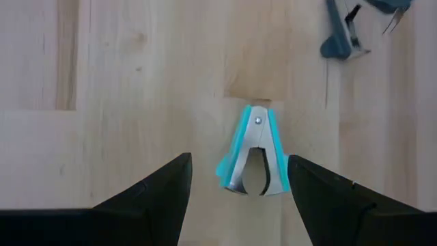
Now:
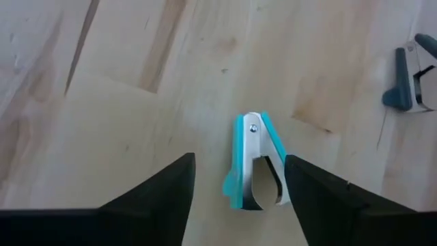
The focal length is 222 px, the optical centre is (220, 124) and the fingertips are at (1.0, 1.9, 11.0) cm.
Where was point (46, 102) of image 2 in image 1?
out of view
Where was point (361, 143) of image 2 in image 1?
[307, 103]
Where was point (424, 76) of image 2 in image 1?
[356, 17]
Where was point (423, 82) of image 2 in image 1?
[356, 23]
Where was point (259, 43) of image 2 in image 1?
[170, 30]
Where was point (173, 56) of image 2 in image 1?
[81, 70]
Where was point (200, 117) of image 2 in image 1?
[127, 121]
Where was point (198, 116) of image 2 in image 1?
[124, 120]
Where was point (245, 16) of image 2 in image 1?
[147, 6]
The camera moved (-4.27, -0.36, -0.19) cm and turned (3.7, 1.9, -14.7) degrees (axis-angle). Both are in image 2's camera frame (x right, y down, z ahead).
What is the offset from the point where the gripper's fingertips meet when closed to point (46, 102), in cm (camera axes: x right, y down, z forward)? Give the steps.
Match in image 1: out of view, so can't triangulate
Depth ≈ 10.1 cm
Right of the camera ≈ -8.1 cm
Down from the camera ≈ -1.0 cm
Offset = (right, down, depth) - fingertips = (-8.1, -1.0, 10.1) - (1.0, 1.9, 11.0) = (-9.1, -2.9, -0.9) cm
Is that point where the fingertips would close? no
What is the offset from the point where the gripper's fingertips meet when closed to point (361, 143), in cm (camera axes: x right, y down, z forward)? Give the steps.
Match in image 1: (307, 103)
Lens distortion: small
Corrected for the turn = (307, 103) rotated by (-3.7, -1.9, 14.7) degrees = (299, 139)
Disparity in x = 299 - 361 = -62 px
Pixels from centre = 299 - 220 = 79 px
Depth = (focal length · move right - pixels from centre · move ahead) / disparity = (222 · (-4.27) - 79 · (-0.19)) / (-62) = (-947.94 - (-15.01)) / (-62) = -932.93 / (-62) = 15.0 cm
Right of the camera ≈ 9.7 cm
Down from the camera ≈ 1.3 cm
Offset = (right, down, depth) - fingertips = (9.7, 1.3, 15.0) - (1.0, 1.9, 11.0) = (8.7, -0.6, 4.0) cm
Is that point where the fingertips would close? no
